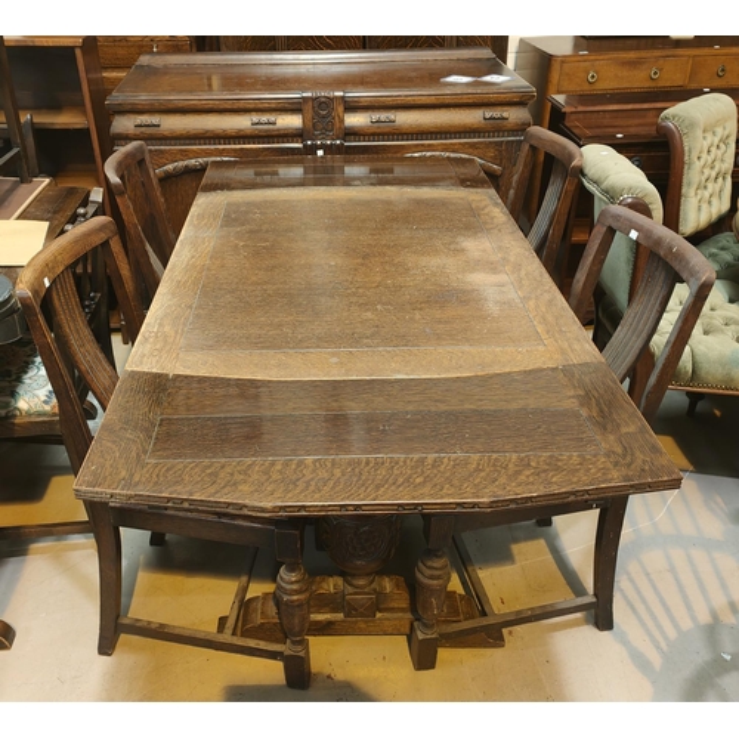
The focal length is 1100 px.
What's the z-distance of the oak dining chair at x=620, y=362 from the camera, in m?
2.07

